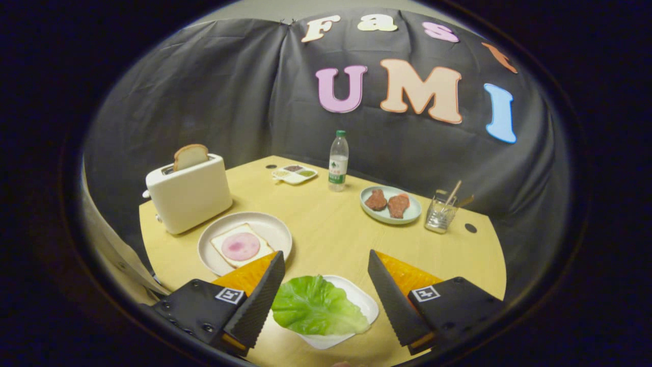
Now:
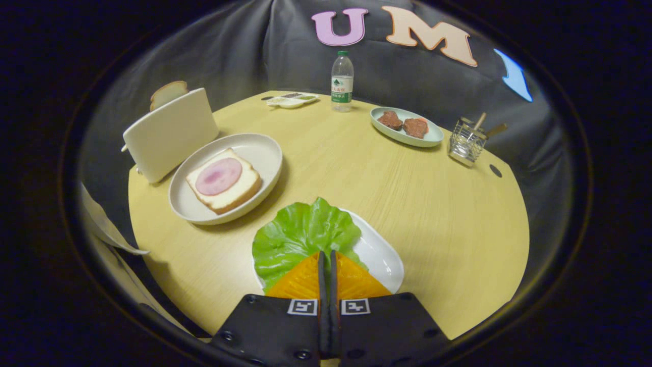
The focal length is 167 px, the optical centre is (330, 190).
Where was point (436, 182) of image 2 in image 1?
[409, 252]
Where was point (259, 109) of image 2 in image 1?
[265, 180]
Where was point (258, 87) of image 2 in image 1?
[263, 148]
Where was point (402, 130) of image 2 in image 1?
[386, 209]
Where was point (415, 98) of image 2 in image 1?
[401, 169]
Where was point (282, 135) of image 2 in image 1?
[288, 214]
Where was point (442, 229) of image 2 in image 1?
hidden
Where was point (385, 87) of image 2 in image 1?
[375, 161]
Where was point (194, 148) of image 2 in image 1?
[213, 213]
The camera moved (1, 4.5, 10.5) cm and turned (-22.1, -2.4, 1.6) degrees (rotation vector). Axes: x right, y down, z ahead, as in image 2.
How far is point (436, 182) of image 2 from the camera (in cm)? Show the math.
Match in image 1: (409, 252)
Lens distortion: too large to triangulate
Depth by eye ≈ 27.1 cm
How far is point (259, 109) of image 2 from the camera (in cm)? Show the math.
Match in image 1: (265, 180)
Lens distortion: too large to triangulate
Depth by eye ≈ 48.3 cm
